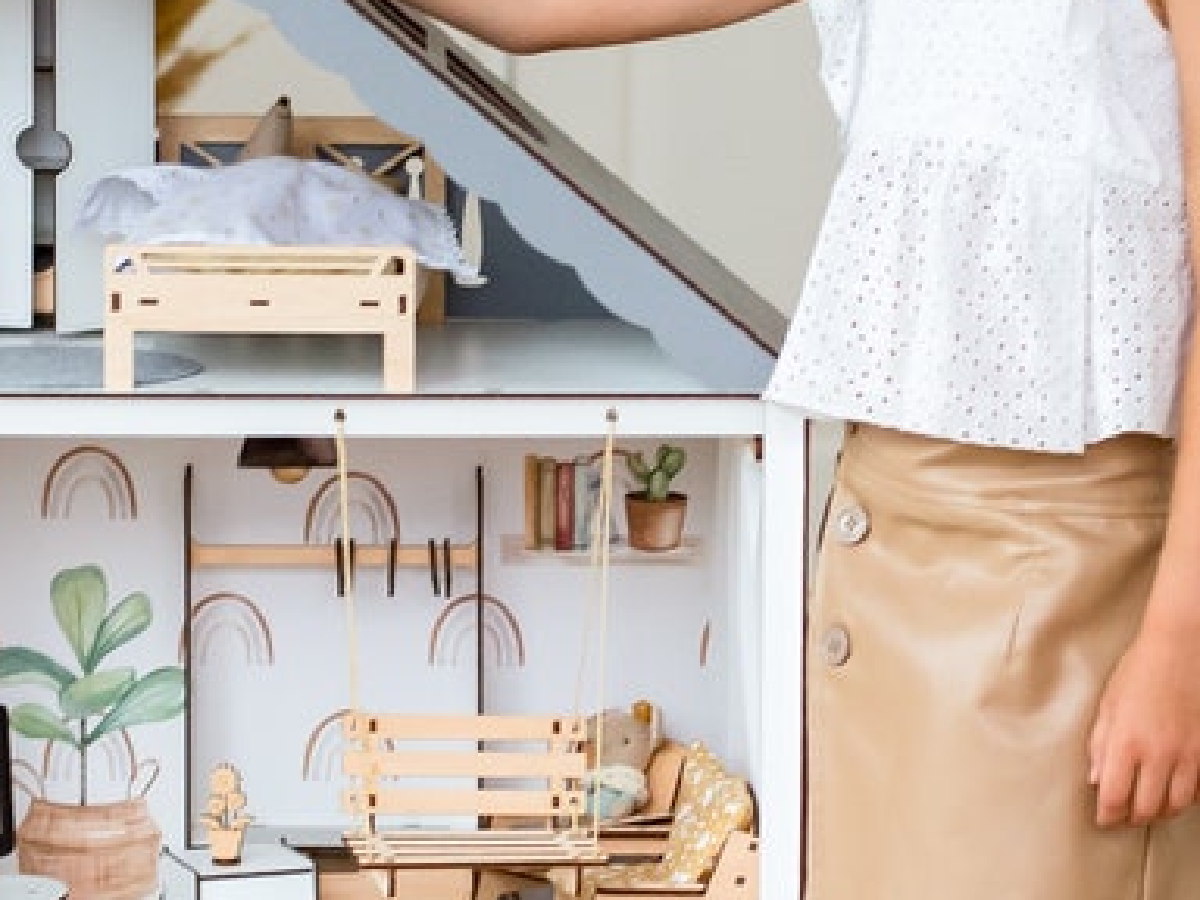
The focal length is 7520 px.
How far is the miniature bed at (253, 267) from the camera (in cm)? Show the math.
Edges: (85, 250), (467, 250)
Physical size ≈ 20.5 cm
Size in pixels = 467 - 85 = 382 px
Depth = focal length × physical size / size in pixels = 7520 × 20.5 / 382 = 403.6 cm
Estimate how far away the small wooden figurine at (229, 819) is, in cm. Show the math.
Edges: (226, 763), (226, 865)
Physical size ≈ 5.7 cm
Size in pixels = 865 - 763 = 102 px
Depth = focal length × physical size / size in pixels = 7520 × 5.7 / 102 = 420.2 cm
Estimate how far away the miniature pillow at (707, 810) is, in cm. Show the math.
Edges: (701, 749), (669, 887)
Physical size ≈ 7.6 cm
Size in pixels = √((701 - 669)² + (887 - 749)²) = 142 px
Depth = focal length × physical size / size in pixels = 7520 × 7.6 / 142 = 402.5 cm
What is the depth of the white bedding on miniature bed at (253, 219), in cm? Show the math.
Edges: (82, 199), (457, 230)
Physical size ≈ 20.4 cm
Size in pixels = √((457 - 82)² + (230 - 199)²) = 376 px
Depth = focal length × physical size / size in pixels = 7520 × 20.4 / 376 = 408.0 cm
